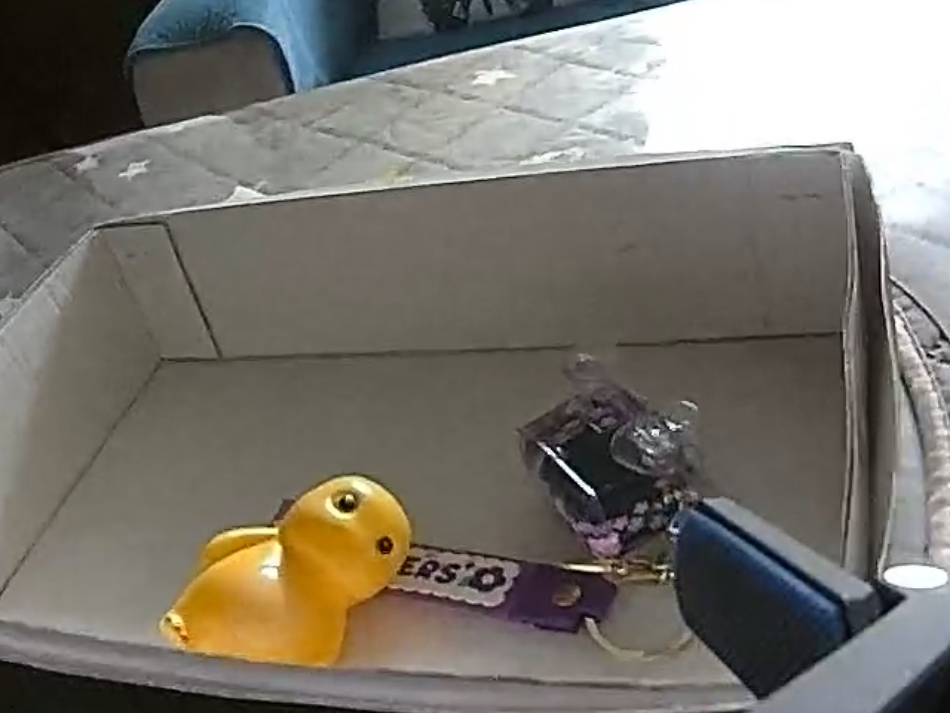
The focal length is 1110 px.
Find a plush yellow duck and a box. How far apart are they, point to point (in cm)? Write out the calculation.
Plush yellow duck: pixel (281, 590), depth ≈ 27.6 cm
Box: pixel (189, 369), depth ≈ 44.1 cm
Offset in the image plane ≈ 5.7 cm
Depth offset = 44.1 - 27.6 = 16.5 cm
Straight-line distance = √(offset in the image plane² + depth offset²) = √(5.7² + 16.5²) = 17.5 cm
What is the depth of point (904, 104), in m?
0.426
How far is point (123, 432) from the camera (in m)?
0.419
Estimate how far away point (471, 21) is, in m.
1.567
